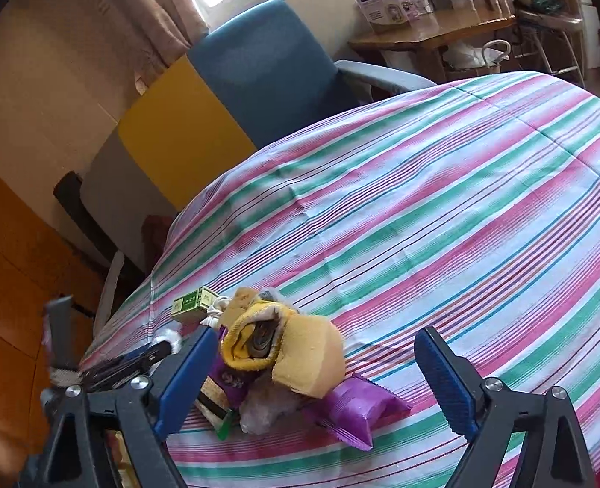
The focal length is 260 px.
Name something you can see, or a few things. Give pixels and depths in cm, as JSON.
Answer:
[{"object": "snack bar", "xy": [214, 404], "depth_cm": 21.3}, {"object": "sponge", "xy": [313, 361], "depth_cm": 15.3}]

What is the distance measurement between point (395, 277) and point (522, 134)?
0.842 feet

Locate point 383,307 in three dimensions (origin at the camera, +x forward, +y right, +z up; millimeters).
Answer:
(214, 72, -55)

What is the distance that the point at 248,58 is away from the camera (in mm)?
670

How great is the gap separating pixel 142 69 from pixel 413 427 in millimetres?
1250

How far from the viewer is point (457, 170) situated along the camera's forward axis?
0.250 metres

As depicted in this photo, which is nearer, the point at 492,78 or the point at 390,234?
the point at 390,234

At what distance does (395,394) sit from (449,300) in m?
0.086

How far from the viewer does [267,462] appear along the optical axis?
0.174 meters

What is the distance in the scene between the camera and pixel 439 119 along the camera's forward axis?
31.0cm

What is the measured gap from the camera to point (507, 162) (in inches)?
8.46

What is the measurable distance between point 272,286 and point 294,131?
655 millimetres

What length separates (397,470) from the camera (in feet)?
0.408

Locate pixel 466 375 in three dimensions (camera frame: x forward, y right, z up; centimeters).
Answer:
(6.8, 5.6, -4.5)

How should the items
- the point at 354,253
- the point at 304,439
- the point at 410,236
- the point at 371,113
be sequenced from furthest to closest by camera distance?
1. the point at 371,113
2. the point at 354,253
3. the point at 410,236
4. the point at 304,439

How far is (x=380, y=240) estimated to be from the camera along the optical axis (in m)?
0.255

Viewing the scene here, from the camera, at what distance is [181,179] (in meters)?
0.846

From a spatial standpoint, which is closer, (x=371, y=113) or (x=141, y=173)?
(x=371, y=113)
